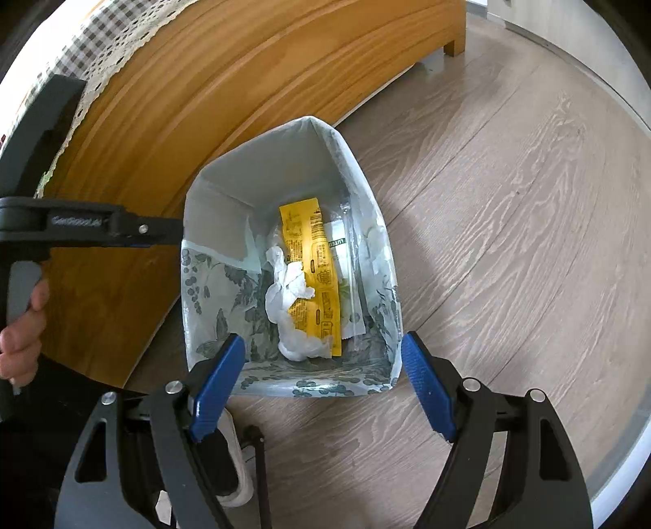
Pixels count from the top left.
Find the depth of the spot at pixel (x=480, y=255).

Around 0.327 m.

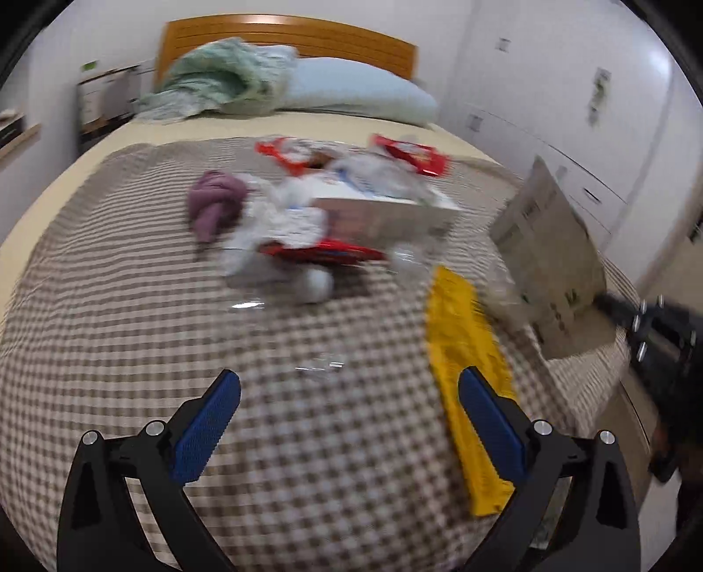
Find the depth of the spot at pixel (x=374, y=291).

Around 0.257 m.

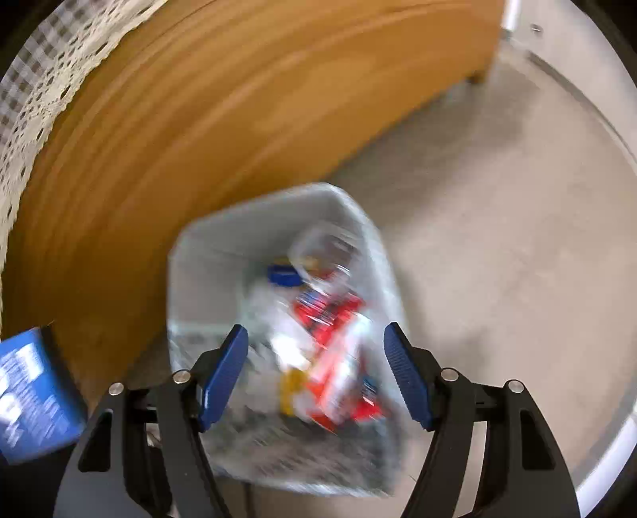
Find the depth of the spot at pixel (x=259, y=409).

Around 0.276 m.

